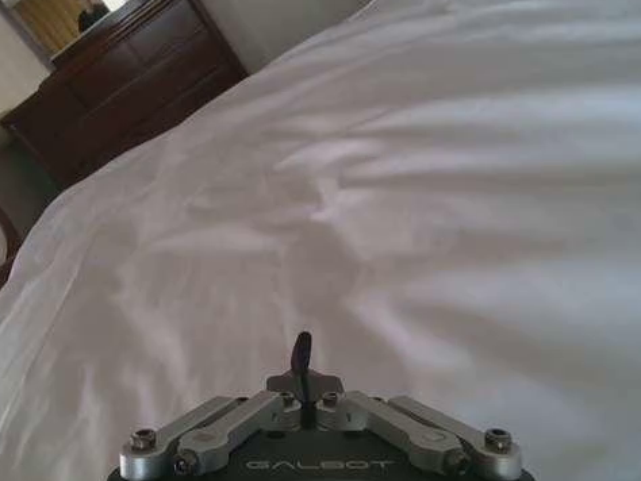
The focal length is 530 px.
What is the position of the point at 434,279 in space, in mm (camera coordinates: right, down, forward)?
(74, 25, 353)

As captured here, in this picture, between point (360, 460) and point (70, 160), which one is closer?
point (360, 460)

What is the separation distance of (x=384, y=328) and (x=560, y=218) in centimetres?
12.6

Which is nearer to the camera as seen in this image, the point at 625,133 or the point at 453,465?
the point at 453,465

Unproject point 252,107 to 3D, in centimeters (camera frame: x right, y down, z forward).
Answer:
(-12.0, -23.2, 92.6)

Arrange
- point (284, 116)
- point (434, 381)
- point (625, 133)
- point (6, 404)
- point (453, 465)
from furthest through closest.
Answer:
point (284, 116)
point (6, 404)
point (625, 133)
point (434, 381)
point (453, 465)

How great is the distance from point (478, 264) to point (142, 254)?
0.47m

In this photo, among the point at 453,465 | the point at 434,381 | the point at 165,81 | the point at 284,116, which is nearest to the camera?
the point at 453,465

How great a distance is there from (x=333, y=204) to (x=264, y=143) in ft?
0.92

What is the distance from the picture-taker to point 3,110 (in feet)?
9.38

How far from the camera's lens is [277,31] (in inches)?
116.79

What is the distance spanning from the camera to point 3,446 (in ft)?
1.53

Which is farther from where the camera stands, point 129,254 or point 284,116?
point 284,116

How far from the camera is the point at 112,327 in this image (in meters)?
0.56

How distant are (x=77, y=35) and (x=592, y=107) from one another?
294.6cm

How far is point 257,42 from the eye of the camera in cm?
297.2

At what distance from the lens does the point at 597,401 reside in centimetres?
24.6

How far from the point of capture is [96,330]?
0.57 metres

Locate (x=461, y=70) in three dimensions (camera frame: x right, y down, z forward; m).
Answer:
(0.144, -0.175, 0.565)

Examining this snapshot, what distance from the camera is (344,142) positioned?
0.58 meters

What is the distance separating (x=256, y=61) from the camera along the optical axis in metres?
3.00

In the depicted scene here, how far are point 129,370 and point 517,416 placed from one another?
345 mm

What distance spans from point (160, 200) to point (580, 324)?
0.65 metres
